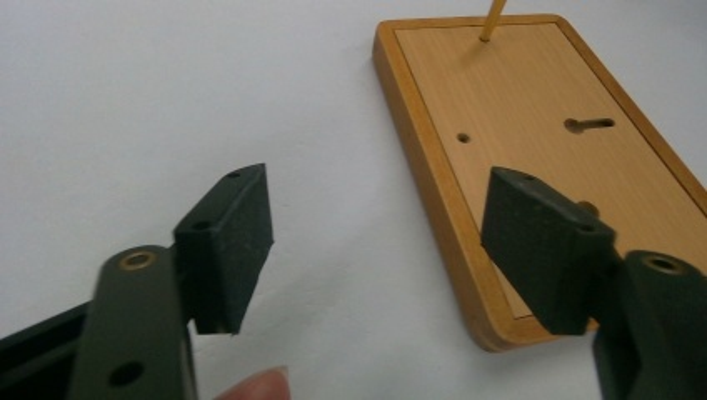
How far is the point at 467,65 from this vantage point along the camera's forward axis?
0.631ft

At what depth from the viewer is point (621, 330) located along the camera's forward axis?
6.5cm

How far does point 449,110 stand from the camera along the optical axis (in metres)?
0.174

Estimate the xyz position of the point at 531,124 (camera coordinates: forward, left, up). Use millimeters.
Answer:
(175, -86, 37)

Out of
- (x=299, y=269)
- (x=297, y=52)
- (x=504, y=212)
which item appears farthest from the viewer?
(x=297, y=52)

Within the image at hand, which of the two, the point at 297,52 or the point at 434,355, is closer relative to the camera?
the point at 434,355

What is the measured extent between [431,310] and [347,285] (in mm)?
34

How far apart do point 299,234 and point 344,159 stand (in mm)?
45

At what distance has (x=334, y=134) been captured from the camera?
18.2 centimetres

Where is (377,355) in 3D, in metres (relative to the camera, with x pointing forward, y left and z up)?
(0.131, -0.009, -0.056)

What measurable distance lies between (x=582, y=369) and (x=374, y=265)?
3.45 inches

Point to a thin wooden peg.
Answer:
[491,19]

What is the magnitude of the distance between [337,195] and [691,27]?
11.79 inches

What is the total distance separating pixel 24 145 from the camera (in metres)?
0.158

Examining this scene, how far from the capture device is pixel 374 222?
0.521ft

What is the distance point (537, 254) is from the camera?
0.281ft

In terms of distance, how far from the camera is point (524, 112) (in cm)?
17.9

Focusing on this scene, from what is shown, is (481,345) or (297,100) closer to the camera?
(481,345)
